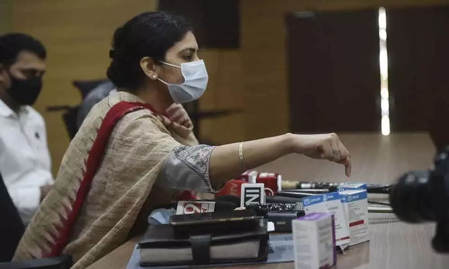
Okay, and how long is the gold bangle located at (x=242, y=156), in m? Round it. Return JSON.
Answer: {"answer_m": 0.06}
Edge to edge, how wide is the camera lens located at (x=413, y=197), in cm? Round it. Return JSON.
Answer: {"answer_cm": 8}
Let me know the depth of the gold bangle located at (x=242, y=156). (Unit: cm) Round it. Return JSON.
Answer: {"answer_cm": 181}
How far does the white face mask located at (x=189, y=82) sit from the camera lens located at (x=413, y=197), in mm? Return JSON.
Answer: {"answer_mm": 905}
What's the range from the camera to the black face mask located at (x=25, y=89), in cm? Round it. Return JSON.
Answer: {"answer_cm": 303}
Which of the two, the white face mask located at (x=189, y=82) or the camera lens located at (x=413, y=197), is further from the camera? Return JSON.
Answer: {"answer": "white face mask"}
